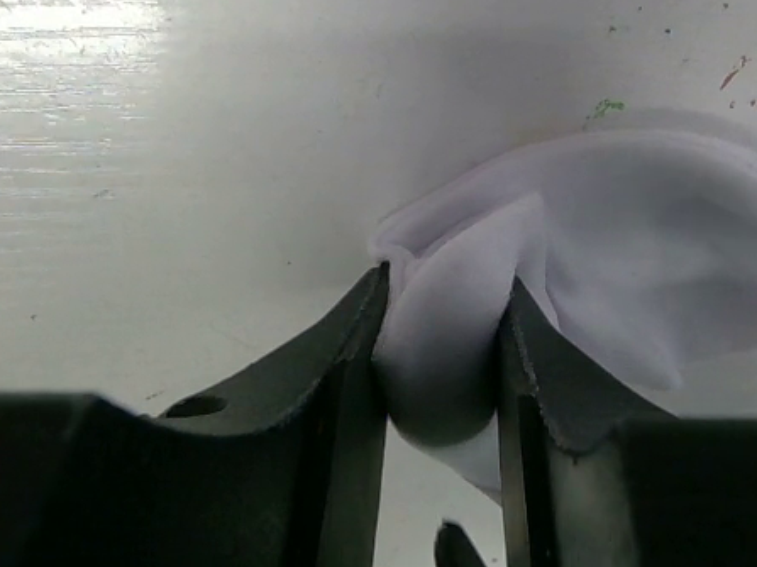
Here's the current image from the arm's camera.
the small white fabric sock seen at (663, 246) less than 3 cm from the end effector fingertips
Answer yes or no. no
